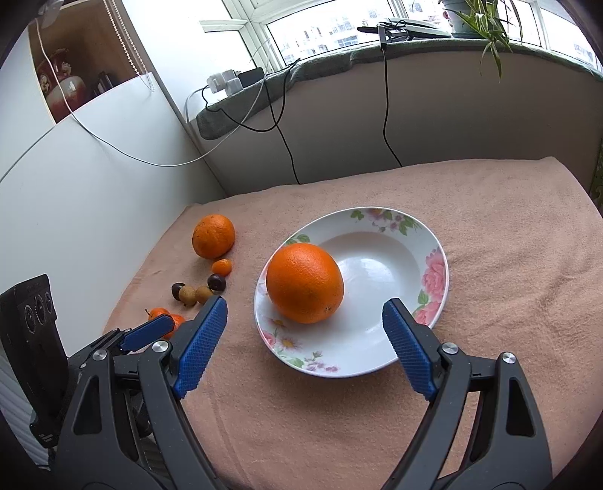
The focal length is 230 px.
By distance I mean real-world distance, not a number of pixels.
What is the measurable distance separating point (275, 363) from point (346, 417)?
0.273 feet

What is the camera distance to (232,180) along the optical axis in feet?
2.090

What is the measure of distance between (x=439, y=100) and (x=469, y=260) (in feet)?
1.097

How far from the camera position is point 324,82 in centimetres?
37.8

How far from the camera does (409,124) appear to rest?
38.5 centimetres

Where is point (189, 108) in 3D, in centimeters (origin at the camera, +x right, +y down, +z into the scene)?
(-32.1, -36.7, 52.5)

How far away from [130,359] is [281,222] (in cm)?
29.4

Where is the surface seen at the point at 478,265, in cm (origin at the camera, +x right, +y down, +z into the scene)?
(16.9, 2.6, 17.5)

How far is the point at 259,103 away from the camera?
0.443m

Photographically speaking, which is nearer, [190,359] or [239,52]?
[190,359]

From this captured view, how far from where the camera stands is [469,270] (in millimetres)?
177

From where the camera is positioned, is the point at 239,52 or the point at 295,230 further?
the point at 239,52

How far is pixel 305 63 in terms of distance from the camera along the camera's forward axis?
36.3cm

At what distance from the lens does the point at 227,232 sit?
0.337 m

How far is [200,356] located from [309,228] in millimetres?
204

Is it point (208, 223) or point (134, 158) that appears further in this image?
point (134, 158)

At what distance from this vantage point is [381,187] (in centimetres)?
31.4

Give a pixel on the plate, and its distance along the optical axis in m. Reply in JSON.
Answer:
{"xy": [433, 271], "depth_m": 0.170}
